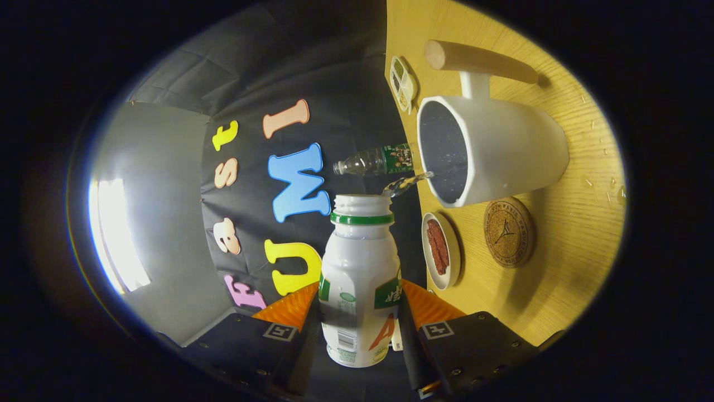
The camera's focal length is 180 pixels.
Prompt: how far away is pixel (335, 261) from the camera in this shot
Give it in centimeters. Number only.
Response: 9.2

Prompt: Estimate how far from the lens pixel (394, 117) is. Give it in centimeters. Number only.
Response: 70.0

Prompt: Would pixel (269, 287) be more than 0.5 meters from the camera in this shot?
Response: yep

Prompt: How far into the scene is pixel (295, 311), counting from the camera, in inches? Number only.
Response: 3.3

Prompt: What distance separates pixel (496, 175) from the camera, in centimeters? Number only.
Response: 6.1

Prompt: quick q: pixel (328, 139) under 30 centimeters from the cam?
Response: nope

